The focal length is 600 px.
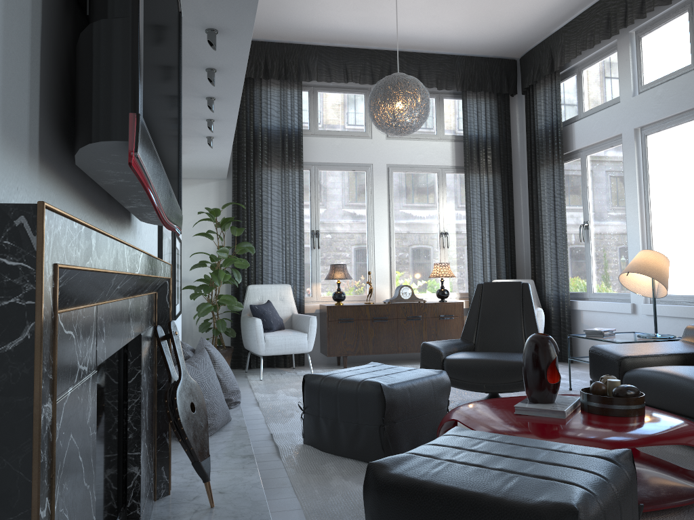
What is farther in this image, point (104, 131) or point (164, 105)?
point (164, 105)

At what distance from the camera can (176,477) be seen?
2177 millimetres

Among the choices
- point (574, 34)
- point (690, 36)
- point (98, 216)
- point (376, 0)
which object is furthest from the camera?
point (574, 34)

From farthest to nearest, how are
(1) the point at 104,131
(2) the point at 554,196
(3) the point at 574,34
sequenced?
(2) the point at 554,196
(3) the point at 574,34
(1) the point at 104,131

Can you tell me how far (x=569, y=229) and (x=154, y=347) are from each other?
16.6ft

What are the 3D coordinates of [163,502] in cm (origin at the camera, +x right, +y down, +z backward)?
(-59, 86, -192)

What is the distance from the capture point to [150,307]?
5.90 ft

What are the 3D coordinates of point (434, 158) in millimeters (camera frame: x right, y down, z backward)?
(964, -848, -6595)

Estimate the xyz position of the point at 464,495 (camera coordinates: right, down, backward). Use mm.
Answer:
(272, 601, -1387)

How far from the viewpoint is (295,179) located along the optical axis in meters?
6.13

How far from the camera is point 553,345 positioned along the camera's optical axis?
2441mm

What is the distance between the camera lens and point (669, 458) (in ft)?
8.98

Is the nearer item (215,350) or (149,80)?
(149,80)

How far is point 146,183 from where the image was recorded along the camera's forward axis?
88cm

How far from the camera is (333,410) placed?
2.93 metres

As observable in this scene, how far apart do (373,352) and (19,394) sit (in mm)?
5440

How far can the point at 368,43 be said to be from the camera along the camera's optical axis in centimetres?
626

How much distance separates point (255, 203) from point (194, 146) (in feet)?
4.98

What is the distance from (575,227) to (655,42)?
1871mm

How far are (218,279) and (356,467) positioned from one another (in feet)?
9.30

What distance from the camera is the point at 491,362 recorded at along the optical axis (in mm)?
3596

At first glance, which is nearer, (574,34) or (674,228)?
(674,228)

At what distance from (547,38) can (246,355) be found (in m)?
4.38
